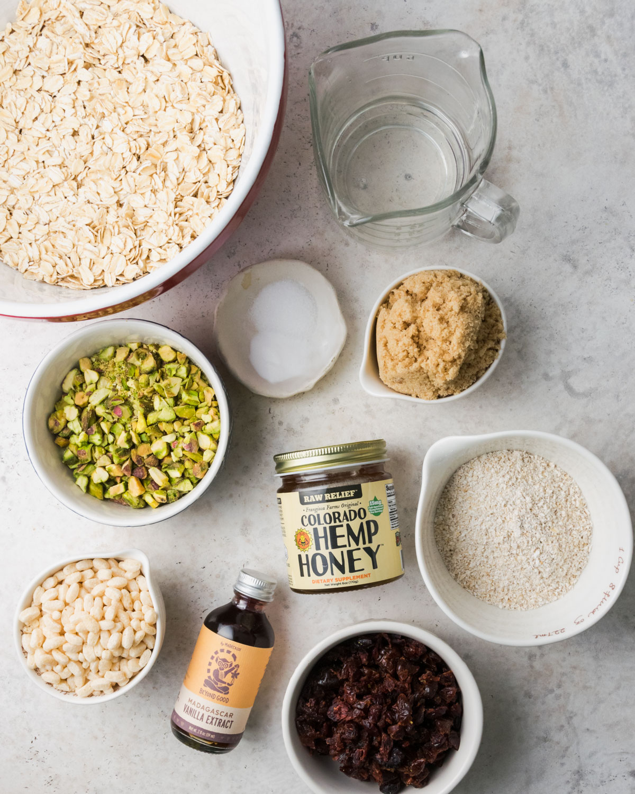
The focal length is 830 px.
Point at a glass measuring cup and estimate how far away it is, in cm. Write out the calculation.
Position in the image: (407, 138)
Edge pixels: (368, 38), (444, 233)
Size in pixels = √((444 − 368)² + (233 − 38)²) = 209 px
Actual size ≈ 10.6 cm
Distance from the camera = focal length × actual size ÷ size in pixels = 830 × 10.6 ÷ 209 = 42.1 cm
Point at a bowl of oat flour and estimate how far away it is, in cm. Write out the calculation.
Position in the image: (520, 535)
Edge pixels: (428, 451), (606, 611)
Size in pixels = √((606 − 428)² + (611 − 451)²) = 239 px
Actual size ≈ 12.0 cm
Distance from the camera = focal length × actual size ÷ size in pixels = 830 × 12.0 ÷ 239 = 41.7 cm
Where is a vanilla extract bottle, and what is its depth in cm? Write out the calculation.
Position in the image: (225, 668)
Edge pixels: (198, 749), (259, 573)
Size in pixels = √((259 − 198)² + (749 − 573)²) = 186 px
Actual size ≈ 9.1 cm
Distance from the camera = focal length × actual size ÷ size in pixels = 830 × 9.1 ÷ 186 = 40.6 cm
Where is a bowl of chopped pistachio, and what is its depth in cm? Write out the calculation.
Position in the image: (125, 422)
Edge pixels: (54, 348), (197, 497)
Size in pixels = √((197 − 54)² + (497 − 348)²) = 207 px
Actual size ≈ 10.5 cm
Distance from the camera = focal length × actual size ÷ size in pixels = 830 × 10.5 ÷ 207 = 42.1 cm
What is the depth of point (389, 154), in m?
0.436
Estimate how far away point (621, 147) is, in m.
0.444
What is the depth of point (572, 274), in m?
0.446
